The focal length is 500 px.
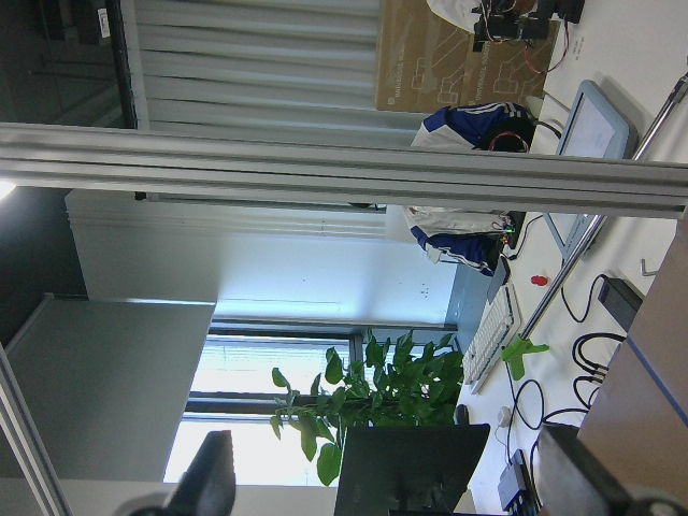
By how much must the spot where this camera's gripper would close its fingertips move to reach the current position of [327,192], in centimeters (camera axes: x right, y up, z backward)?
(-3.3, 13.0, -39.5)

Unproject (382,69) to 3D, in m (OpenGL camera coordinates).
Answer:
(0.203, 1.071, -2.838)

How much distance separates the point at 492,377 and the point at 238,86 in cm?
275.0

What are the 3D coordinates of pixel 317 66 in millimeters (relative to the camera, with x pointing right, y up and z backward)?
(-190, 1276, -3325)

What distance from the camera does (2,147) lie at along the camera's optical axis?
20.52 inches

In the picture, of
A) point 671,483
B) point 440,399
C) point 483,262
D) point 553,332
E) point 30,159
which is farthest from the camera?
point 440,399

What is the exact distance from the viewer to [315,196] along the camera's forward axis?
558 mm

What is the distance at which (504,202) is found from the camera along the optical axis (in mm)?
565

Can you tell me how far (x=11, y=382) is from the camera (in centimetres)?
68.8

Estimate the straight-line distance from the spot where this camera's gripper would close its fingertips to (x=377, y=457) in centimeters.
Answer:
103.3

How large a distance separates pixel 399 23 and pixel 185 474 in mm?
2952

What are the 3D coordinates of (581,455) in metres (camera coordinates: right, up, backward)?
(0.058, -0.049, -0.124)

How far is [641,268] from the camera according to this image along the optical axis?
807mm

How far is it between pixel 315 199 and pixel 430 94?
8.335 feet

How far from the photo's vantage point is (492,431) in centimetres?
142.5

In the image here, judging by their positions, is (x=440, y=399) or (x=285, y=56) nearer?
(x=440, y=399)

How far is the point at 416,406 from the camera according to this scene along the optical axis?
10.006 ft

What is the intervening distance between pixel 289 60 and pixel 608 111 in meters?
2.808

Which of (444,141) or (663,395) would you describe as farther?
(444,141)

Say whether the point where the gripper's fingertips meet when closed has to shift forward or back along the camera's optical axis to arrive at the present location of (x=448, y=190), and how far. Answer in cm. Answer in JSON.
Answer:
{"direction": "forward", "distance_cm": 39.5}

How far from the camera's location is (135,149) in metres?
0.528

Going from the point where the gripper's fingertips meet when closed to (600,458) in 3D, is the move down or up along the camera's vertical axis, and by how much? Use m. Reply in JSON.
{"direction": "down", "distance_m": 0.253}

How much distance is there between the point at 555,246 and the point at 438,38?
6.700ft

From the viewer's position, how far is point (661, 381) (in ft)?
2.111

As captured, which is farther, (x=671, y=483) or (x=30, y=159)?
(x=671, y=483)

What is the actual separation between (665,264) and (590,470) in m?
0.633

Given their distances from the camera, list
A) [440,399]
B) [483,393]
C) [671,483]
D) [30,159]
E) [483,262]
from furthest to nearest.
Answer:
[440,399] → [483,262] → [483,393] → [671,483] → [30,159]
